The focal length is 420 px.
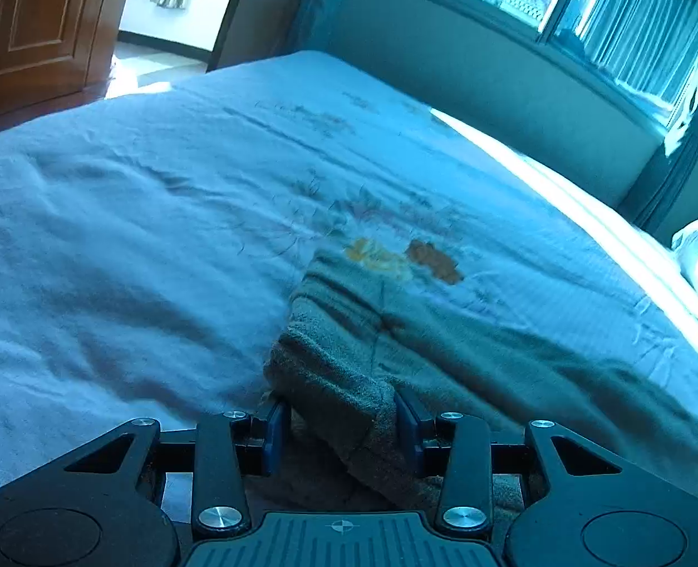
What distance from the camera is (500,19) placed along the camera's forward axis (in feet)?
4.399

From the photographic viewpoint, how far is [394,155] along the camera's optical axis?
562mm

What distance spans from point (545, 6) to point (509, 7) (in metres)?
0.163

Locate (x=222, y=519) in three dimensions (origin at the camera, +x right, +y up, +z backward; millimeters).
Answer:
(-21, -40, -60)

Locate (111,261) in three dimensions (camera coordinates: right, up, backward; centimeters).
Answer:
(-13.1, 1.3, -20.3)

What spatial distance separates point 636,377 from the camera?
0.302 m

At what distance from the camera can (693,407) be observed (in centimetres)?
36.3

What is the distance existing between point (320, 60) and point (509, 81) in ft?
2.801

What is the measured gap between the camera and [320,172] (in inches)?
16.27

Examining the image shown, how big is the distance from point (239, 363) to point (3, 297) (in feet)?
0.423

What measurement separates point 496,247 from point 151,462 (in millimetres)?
440

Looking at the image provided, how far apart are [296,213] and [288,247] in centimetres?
5.7

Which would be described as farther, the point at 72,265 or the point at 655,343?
the point at 655,343

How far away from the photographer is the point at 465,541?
5.5 cm

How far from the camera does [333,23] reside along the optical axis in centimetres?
136.0

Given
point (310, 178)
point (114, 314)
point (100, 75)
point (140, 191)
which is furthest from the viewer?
point (100, 75)

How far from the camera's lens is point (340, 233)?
1.112ft

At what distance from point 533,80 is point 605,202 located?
658 millimetres

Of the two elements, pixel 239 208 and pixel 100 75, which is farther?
pixel 100 75

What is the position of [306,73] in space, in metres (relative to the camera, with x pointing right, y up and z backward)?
(-0.086, 0.434, -0.780)

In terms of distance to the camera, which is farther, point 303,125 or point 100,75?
point 100,75

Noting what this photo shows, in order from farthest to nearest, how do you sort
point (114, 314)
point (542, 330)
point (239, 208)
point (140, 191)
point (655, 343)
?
point (655, 343) → point (542, 330) → point (239, 208) → point (140, 191) → point (114, 314)

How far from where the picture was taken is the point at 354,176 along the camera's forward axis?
0.441 m
